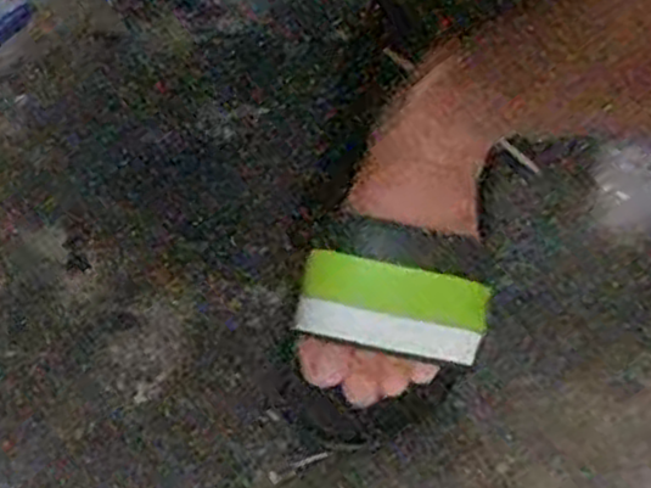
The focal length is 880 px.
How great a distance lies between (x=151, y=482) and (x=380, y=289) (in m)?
0.167

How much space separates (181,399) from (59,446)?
74 mm

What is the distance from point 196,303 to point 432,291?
0.455ft

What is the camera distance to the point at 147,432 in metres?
0.495

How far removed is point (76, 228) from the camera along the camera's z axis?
553mm

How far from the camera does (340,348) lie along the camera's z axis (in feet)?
1.642

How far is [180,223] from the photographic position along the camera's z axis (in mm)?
557

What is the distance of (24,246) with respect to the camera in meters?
0.542

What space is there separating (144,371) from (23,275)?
0.100 meters

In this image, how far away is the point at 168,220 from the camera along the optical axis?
1.837 feet

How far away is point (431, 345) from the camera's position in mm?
507

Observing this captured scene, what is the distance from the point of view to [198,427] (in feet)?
1.636

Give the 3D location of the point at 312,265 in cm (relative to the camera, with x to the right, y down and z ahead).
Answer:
(-0.9, 1.2, 51.3)

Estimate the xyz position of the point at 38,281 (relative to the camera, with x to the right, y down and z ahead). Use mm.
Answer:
(-178, 24, 530)

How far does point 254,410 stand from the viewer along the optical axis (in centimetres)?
50.5

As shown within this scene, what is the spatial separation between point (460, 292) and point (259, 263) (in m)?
0.119

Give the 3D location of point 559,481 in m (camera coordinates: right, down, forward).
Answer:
(0.126, 0.130, 0.520)

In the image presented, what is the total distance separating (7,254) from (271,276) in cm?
16.8
